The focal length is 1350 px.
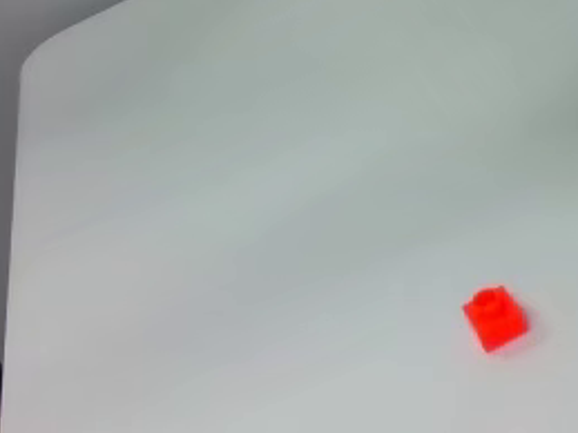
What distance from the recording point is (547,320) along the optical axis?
1.448ft

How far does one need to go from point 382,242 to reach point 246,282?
5.7 centimetres

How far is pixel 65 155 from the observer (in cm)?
69.0

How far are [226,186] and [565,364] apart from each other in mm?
216

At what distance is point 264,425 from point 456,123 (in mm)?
160

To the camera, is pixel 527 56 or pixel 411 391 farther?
pixel 527 56

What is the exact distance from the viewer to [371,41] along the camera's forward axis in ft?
2.107

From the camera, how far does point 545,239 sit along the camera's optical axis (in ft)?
1.554

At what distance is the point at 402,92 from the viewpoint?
593 mm

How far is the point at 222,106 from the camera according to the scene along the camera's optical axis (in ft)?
2.160

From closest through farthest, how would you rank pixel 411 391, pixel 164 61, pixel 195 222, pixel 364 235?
pixel 411 391, pixel 364 235, pixel 195 222, pixel 164 61

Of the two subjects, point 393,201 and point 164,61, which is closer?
point 393,201

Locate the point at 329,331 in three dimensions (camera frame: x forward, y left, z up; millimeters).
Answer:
(489, -15, -41)

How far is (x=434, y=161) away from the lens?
54.2cm

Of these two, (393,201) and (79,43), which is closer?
(393,201)

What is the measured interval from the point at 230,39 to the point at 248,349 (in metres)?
0.254

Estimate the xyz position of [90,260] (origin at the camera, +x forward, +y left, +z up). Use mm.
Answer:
(601, 86, -18)

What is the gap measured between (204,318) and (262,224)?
53mm

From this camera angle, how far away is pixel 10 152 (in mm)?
873

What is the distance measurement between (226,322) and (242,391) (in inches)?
1.67

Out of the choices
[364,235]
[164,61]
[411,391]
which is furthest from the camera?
[164,61]

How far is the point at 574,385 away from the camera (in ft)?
1.361

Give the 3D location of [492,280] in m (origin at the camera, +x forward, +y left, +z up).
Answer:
(0.470, -0.071, -0.022)
